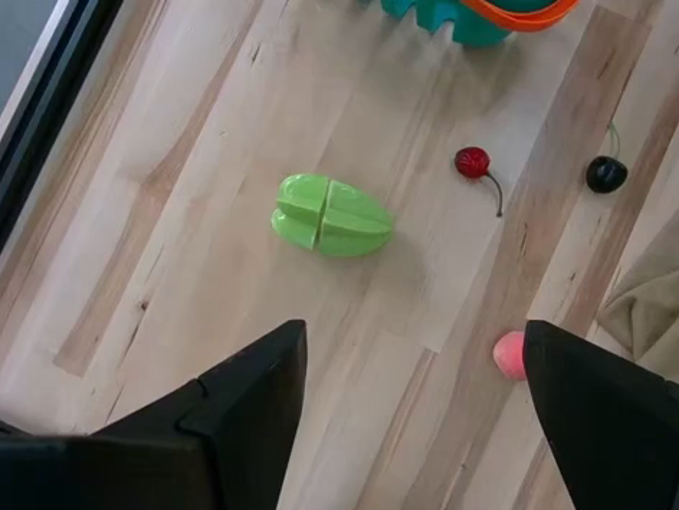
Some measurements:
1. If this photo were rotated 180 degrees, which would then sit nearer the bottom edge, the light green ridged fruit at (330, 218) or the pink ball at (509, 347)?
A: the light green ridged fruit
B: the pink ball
A
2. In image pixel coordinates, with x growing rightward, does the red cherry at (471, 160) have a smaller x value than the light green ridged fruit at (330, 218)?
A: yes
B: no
B
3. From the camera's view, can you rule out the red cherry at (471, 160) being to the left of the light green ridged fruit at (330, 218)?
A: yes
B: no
A
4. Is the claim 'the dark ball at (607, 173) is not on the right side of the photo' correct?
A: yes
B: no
B
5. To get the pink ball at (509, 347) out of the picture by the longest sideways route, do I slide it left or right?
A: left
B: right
A
